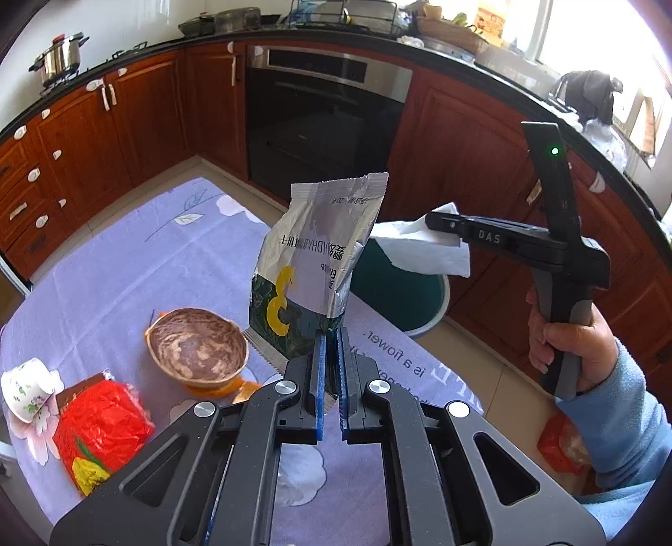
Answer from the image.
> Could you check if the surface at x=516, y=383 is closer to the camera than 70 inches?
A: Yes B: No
A
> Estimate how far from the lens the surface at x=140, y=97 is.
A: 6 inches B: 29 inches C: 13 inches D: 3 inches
B
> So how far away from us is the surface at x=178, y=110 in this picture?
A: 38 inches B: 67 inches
A
